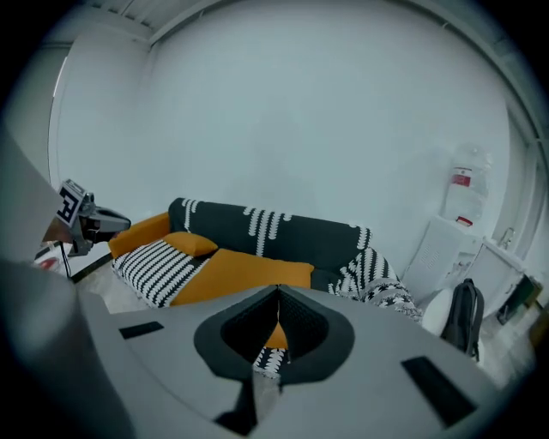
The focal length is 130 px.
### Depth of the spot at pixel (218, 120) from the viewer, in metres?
0.685

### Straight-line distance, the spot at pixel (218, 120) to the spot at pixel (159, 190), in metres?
0.912

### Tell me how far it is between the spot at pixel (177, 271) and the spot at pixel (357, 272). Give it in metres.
0.942

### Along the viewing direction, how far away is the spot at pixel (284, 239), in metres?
0.741

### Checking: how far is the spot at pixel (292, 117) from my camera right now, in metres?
0.578

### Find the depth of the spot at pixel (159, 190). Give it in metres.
1.012

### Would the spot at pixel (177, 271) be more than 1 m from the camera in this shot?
Nope

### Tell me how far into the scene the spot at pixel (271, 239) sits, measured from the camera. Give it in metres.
0.759

